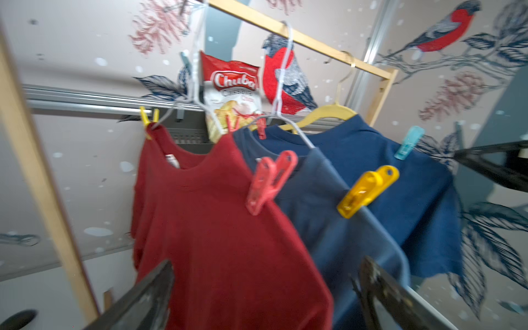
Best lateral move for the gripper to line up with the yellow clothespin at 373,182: right.
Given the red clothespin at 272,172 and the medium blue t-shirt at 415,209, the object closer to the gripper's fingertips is the red clothespin.
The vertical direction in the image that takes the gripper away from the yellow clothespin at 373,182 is down.
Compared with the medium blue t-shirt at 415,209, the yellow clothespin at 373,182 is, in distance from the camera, closer.
